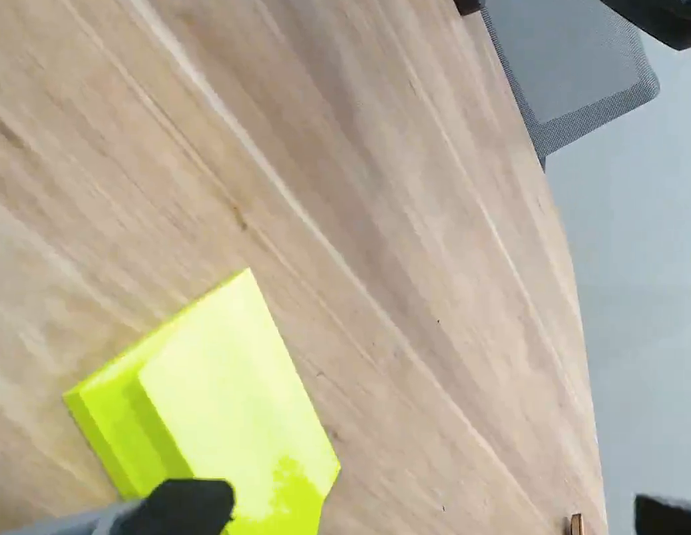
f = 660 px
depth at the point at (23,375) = 0.14 meters
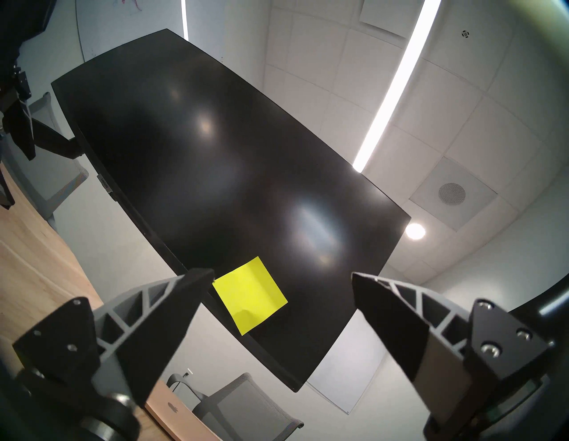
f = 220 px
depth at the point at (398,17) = 1.30 meters
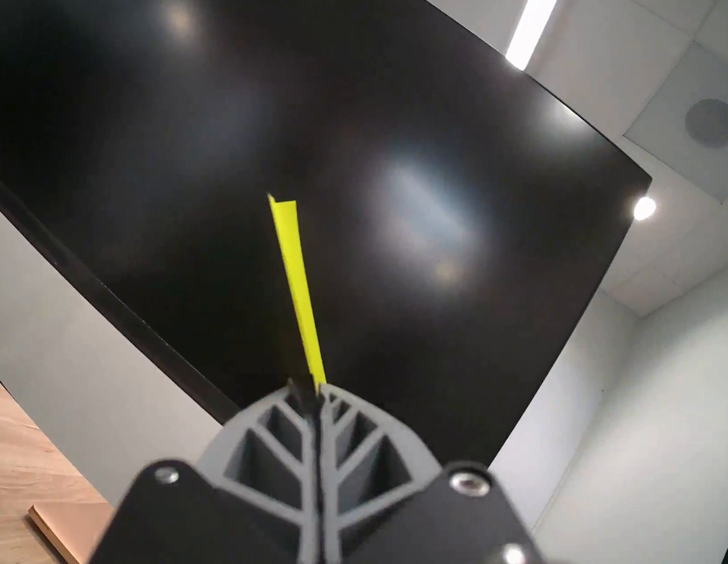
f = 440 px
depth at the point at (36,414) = 2.19 meters
